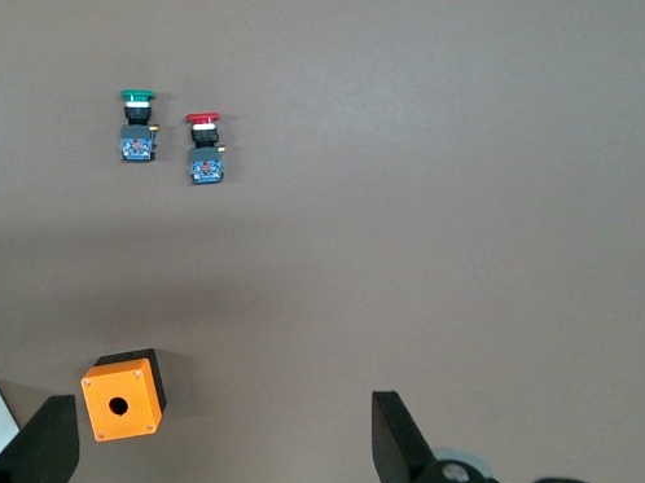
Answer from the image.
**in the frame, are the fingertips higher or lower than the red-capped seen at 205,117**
lower

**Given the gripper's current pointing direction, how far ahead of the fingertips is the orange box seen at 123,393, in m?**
0.385m

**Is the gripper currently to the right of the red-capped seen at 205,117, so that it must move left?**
yes

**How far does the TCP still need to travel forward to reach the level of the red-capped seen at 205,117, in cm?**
41.0cm

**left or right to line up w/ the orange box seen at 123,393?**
left

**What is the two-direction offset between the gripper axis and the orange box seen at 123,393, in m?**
left: 0.138m, down: 0.183m

